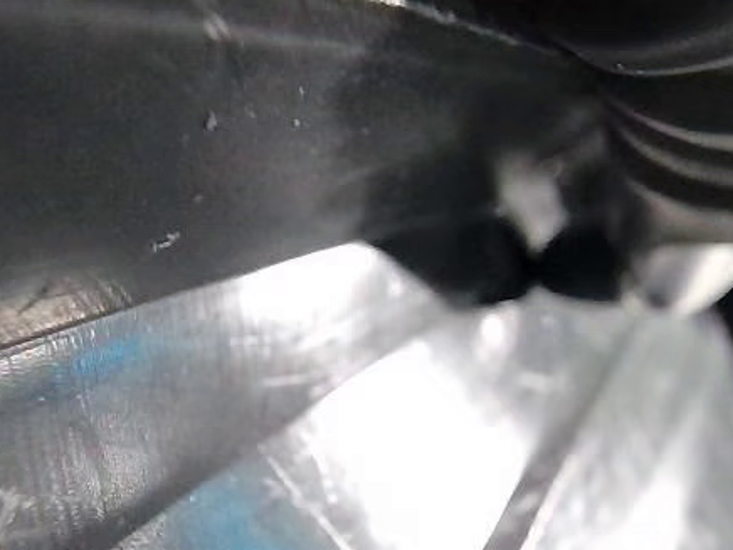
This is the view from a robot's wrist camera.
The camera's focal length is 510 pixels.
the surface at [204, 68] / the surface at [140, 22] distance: 0.8 centimetres
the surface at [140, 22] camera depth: 4.9 centimetres
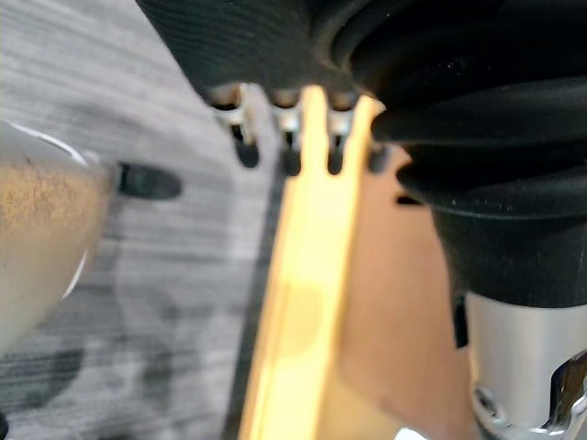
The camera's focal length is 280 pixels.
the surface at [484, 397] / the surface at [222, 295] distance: 61.3 centimetres
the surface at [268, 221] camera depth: 68.9 centimetres
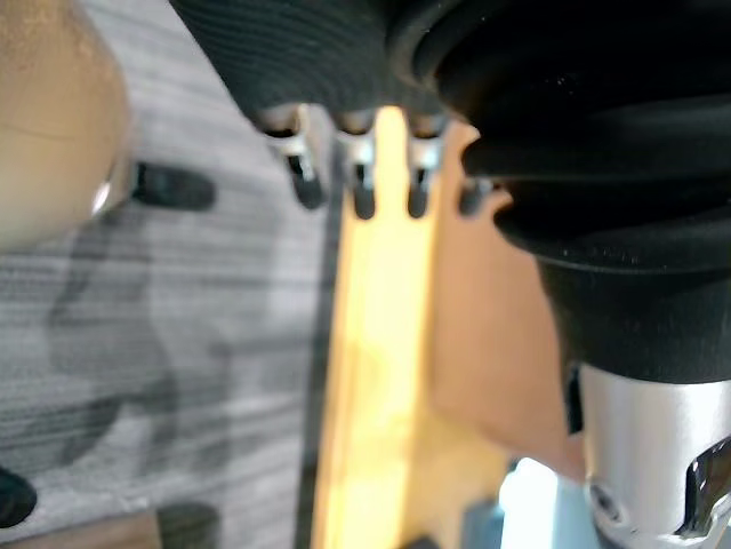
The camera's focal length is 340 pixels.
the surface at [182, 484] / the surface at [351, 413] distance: 31.7 centimetres
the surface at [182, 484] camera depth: 56.8 centimetres
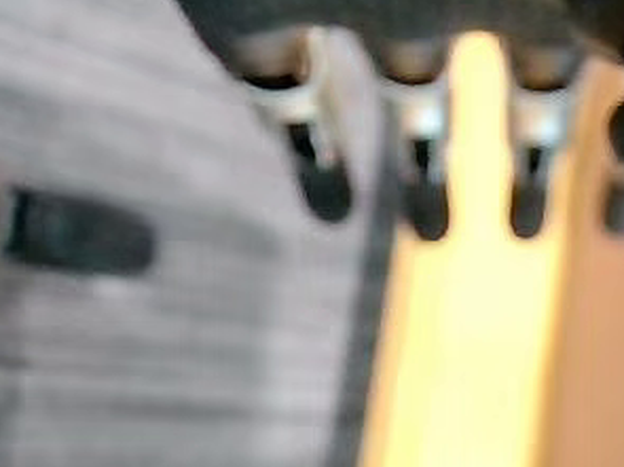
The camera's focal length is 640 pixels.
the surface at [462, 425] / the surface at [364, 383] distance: 21.2 centimetres
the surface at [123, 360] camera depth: 59.3 centimetres
